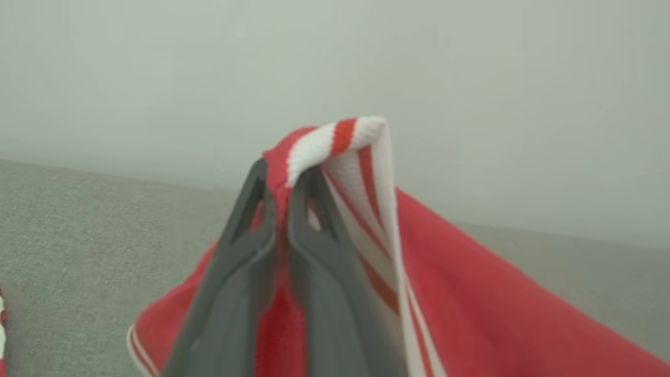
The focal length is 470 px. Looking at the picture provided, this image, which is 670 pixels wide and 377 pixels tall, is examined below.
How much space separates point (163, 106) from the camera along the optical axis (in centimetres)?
49.1

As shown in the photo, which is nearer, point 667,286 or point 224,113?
point 667,286

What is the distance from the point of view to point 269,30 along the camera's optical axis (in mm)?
467

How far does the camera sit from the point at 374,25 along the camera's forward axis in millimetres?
478

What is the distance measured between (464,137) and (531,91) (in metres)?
0.09

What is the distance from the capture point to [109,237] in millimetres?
299

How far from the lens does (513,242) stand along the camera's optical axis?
43.2cm

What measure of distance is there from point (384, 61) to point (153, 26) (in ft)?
0.80

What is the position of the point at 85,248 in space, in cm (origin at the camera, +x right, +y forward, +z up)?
(-16.0, 28.4, -3.9)

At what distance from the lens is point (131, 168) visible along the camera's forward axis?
1.710ft

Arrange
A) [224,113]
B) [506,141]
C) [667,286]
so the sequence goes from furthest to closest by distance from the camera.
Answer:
[506,141]
[224,113]
[667,286]

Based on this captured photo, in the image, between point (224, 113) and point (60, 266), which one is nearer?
point (60, 266)

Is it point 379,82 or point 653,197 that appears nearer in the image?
point 379,82

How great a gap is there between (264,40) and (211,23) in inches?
2.25

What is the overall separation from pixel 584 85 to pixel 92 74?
0.54 meters

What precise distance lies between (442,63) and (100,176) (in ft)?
1.19

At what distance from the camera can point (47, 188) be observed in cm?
34.0

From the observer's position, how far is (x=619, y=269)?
43.3 centimetres

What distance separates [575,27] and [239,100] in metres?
0.36

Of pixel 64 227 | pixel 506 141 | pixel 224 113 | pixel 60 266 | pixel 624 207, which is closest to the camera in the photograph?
pixel 60 266

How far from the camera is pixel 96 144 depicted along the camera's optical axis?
1.649ft

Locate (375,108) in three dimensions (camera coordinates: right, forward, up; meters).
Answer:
(0.045, 0.523, 0.090)

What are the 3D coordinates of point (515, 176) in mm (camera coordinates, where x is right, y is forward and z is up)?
(216, 588, 15)
